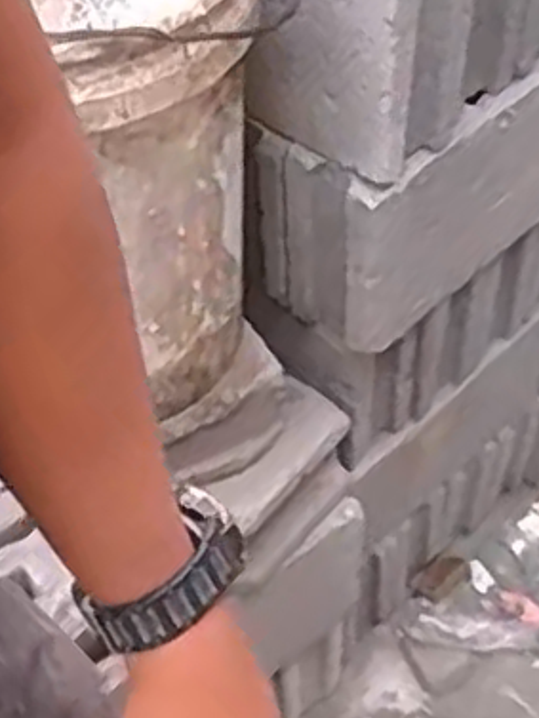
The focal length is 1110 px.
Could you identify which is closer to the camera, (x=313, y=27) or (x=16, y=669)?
(x=16, y=669)

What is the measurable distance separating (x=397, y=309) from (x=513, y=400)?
1.494 ft

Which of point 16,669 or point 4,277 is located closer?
point 4,277

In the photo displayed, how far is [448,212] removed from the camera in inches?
38.30

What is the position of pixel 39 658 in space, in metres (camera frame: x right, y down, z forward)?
(-0.117, 0.151, 0.578)

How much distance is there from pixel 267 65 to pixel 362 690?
0.836 metres

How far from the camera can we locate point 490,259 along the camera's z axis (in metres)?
1.087

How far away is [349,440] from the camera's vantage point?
3.624 ft

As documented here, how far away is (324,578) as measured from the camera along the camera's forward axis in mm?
1127

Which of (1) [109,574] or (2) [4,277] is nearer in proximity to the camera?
(2) [4,277]

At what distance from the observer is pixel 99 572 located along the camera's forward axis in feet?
1.500

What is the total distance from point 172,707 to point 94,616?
0.167ft

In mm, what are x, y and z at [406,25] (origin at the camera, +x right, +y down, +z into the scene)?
(95, -231, 749)

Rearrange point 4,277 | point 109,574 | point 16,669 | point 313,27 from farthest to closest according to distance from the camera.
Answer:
point 313,27 > point 16,669 > point 109,574 > point 4,277

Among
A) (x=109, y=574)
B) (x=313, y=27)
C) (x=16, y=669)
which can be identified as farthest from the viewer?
(x=313, y=27)

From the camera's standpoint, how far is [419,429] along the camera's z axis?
1.242m

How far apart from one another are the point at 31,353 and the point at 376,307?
582 mm

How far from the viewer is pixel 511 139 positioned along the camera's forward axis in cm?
98.3

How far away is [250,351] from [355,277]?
11.4cm

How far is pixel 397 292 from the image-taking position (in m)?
0.965

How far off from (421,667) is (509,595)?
0.497 ft

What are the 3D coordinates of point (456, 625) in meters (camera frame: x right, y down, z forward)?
(0.231, 0.327, 1.404)

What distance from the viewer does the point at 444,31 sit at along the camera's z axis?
79.7 cm
